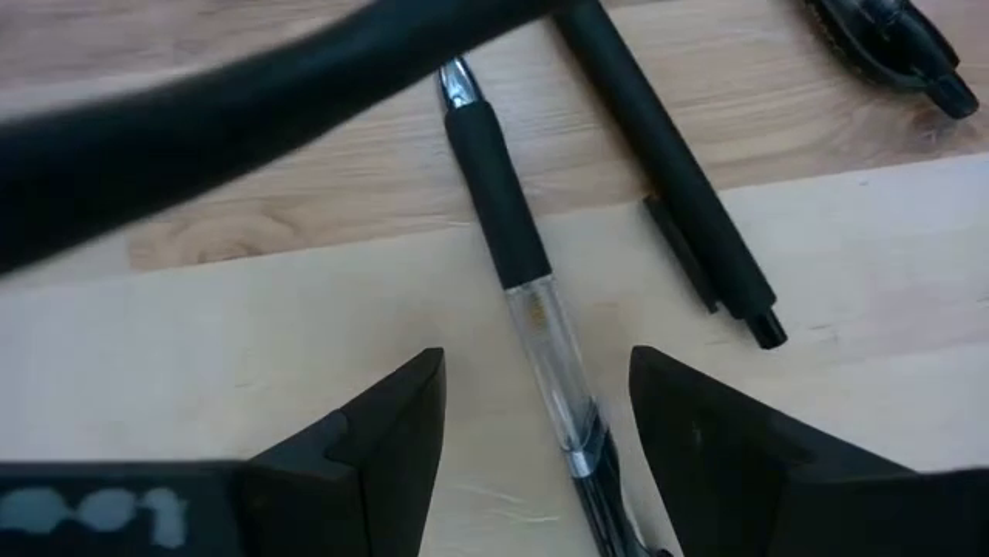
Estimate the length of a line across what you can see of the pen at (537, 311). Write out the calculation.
Actual size ≈ 1.2 cm
Edge pixels: (514, 320), (562, 303)
Apparent size = sqrt((562 - 514)^2 + (320 - 303)^2) = 51 px
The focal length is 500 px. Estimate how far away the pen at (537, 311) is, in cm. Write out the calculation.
Distance from the camera = focal length * actual size / apparent size = 500 * 1.2 / 51 = 11.8 cm
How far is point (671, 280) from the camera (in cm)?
11.9
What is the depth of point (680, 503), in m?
0.08
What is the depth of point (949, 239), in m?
0.12
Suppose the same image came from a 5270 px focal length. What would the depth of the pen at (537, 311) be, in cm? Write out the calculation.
Distance from the camera = focal length * actual size / apparent size = 5270 * 1.2 / 51 = 124.0 cm
